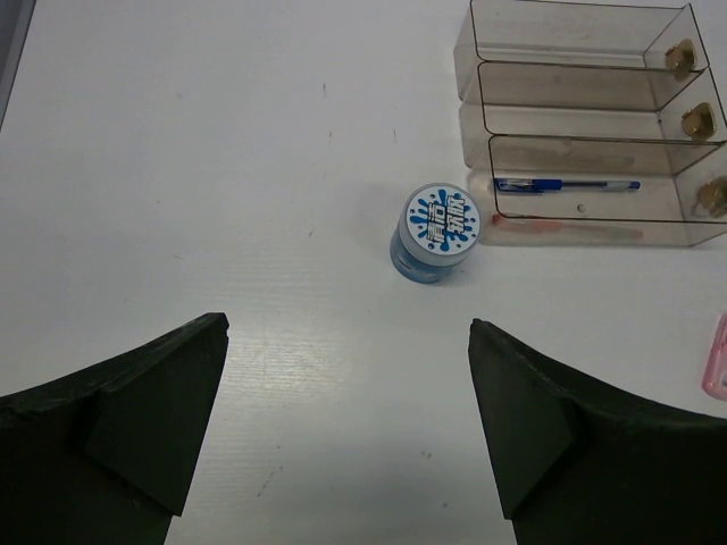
Prompt: Please say if the pen at pixel (506, 184) is on the left or right of the tool. Use a full sentence.
Response: Relative to the end effector, the pen at pixel (506, 184) falls on the right.

Prompt: Determine the axial distance between the fingertips and the pen at pixel (506, 184). No need to be exact. Use a full sentence.
Response: Along the gripper's pointing direction, the pen at pixel (506, 184) lies ahead of the fingertips by 0.26 m.

